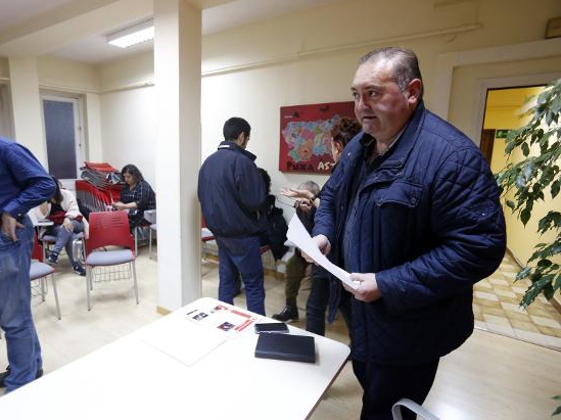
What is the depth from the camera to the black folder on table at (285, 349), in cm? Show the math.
Edges: (256, 344), (315, 350)
Physical size parallel to the image plane ≈ 20.2 cm
Size in the image = √((315 - 256)² + (350 - 344)²) = 59 px
Focal length ≈ 330 px
Depth = focal length · physical size / size in the image = 330 · 20.2 / 59 = 113.0 cm
